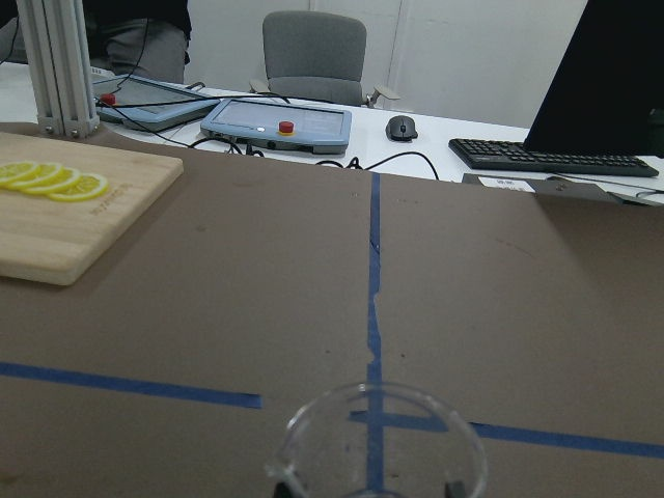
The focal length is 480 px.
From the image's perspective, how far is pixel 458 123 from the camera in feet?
4.106

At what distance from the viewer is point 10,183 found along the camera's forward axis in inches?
17.70

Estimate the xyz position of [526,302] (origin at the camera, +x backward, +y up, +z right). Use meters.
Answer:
(-0.424, -0.049, 0.171)

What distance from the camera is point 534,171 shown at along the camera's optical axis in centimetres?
100.4

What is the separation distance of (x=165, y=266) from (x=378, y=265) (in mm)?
189

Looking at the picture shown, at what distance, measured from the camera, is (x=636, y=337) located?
15.65 inches

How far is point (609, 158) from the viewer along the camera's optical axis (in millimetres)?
1074

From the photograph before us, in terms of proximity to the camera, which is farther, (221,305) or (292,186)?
(292,186)

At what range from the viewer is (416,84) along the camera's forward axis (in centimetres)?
242.6

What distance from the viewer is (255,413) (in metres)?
0.292

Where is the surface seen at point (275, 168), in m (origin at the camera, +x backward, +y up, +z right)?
(-0.613, 0.101, -0.074)

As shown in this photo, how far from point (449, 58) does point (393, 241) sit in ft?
7.023

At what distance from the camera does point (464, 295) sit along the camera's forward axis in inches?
16.61

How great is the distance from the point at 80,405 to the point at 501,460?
251 mm

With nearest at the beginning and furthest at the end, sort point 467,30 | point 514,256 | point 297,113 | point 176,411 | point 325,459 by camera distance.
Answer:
point 325,459, point 176,411, point 514,256, point 297,113, point 467,30

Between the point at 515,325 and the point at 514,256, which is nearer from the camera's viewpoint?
the point at 515,325

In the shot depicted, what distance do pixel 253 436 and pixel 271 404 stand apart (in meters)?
0.025

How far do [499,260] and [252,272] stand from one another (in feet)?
0.802

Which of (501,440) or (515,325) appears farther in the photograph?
(515,325)

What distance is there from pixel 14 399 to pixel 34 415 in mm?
19

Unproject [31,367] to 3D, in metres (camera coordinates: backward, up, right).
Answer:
(-0.302, -0.076, -0.191)

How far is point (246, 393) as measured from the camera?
0.304 metres

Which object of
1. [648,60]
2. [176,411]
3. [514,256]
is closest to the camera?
[176,411]
